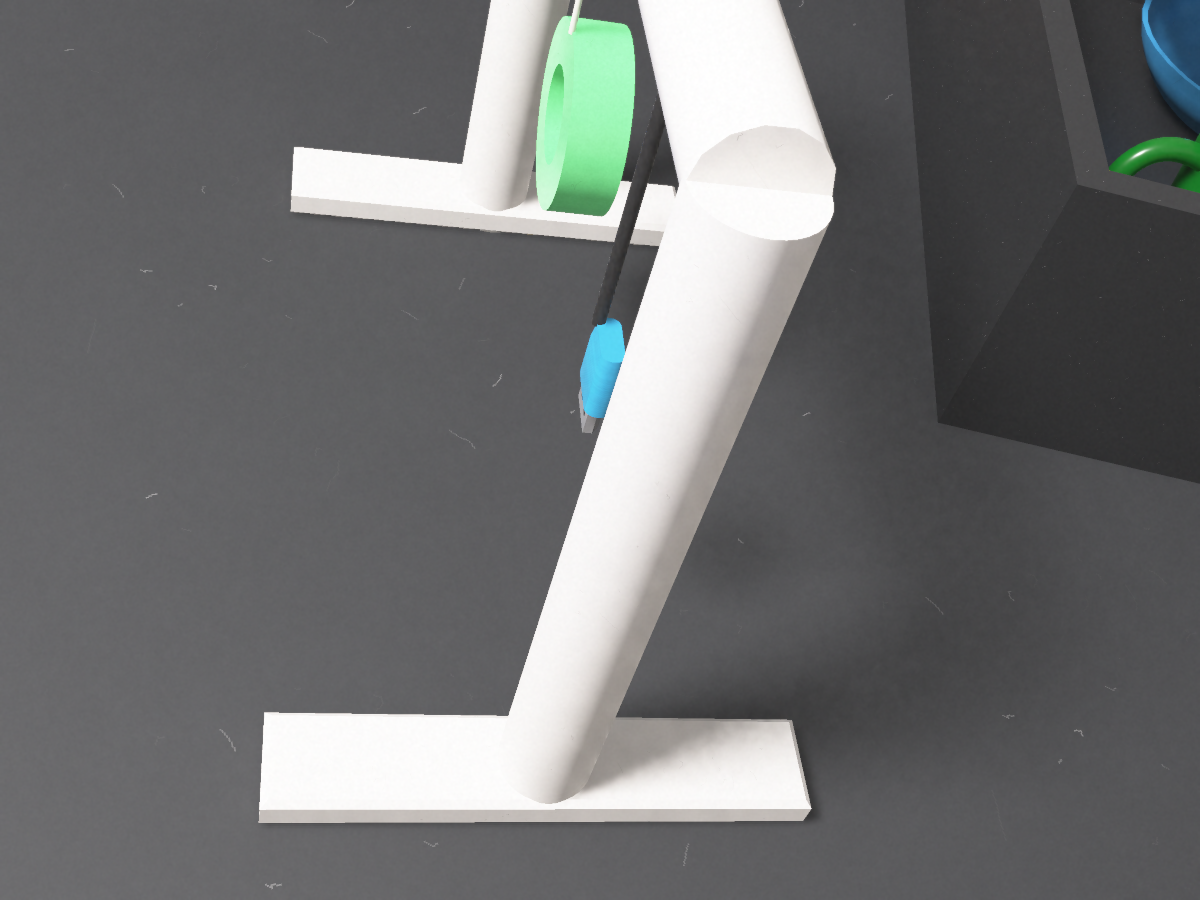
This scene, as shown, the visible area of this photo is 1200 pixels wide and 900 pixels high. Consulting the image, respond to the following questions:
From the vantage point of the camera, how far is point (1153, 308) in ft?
1.649

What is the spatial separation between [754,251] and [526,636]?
0.752 ft

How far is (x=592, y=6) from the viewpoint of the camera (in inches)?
27.68

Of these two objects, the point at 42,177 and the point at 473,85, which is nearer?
the point at 42,177

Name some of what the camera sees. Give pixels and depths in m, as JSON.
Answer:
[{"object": "plug", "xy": [600, 372], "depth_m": 0.366}]

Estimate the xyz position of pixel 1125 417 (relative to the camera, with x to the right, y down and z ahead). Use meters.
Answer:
(0.203, -0.013, 0.543)

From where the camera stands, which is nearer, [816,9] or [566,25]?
[566,25]

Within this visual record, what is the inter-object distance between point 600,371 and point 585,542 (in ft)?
0.206

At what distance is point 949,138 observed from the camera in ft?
2.062

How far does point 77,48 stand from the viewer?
59.4 centimetres

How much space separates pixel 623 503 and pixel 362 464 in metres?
0.198

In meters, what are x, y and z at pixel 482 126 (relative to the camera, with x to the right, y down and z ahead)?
(-0.045, -0.124, 0.539)

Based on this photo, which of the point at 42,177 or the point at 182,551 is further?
the point at 42,177

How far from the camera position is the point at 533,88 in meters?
0.524

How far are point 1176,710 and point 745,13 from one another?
1.079 ft

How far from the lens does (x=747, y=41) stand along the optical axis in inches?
10.20

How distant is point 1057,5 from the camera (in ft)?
1.801

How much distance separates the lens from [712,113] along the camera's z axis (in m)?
0.249
